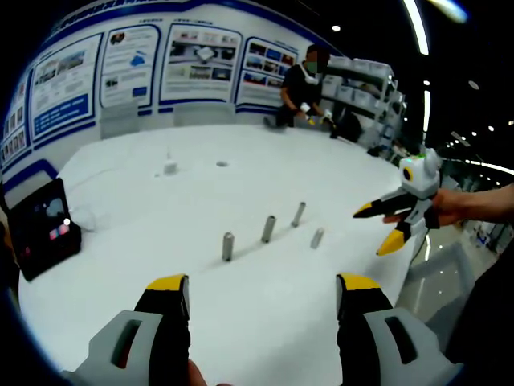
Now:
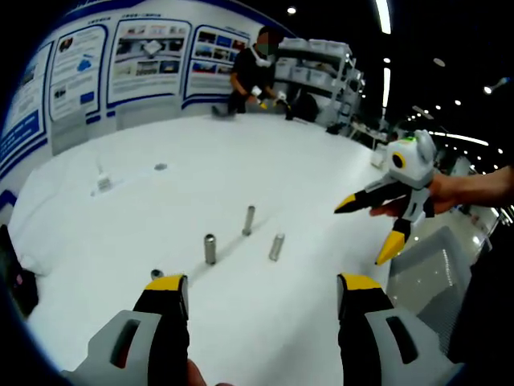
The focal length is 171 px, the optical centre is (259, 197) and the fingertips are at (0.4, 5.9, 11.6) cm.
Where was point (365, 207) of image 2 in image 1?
[379, 214]
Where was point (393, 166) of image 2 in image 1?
[404, 179]
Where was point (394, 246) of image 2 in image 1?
[393, 242]
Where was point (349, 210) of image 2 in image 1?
[365, 216]
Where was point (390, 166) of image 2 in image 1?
[402, 180]
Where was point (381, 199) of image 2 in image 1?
[394, 209]
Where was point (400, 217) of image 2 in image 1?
[402, 220]
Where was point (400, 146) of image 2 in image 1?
[409, 162]
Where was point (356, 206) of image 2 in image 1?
[371, 212]
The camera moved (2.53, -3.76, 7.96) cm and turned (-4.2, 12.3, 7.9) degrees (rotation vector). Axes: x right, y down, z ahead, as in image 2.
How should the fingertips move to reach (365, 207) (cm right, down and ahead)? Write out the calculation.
Match in image 1: (379, 214)
Lens distortion: too large to triangulate
Depth ≈ 25.6 cm
Right of the camera ≈ 18.3 cm
Down from the camera ≈ 1.7 cm
Offset = (right, down, depth) - fingertips = (18.3, 1.7, 25.6) - (0.4, 5.9, 11.6) = (17.9, -4.2, 14.0) cm
Would closing now pinch that exact spot? no
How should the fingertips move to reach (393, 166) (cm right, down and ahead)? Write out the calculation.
Match in image 1: (404, 179)
Lens distortion: too large to triangulate
Depth ≈ 19.6 cm
Right of the camera ≈ 20.3 cm
Down from the camera ≈ -4.7 cm
Offset = (right, down, depth) - fingertips = (20.3, -4.7, 19.6) - (0.4, 5.9, 11.6) = (19.9, -10.6, 8.0) cm
Would closing now pinch that exact spot? no
